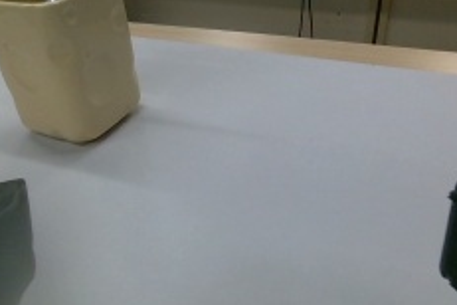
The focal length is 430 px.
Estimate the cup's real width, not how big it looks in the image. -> approx. 3.8 inches
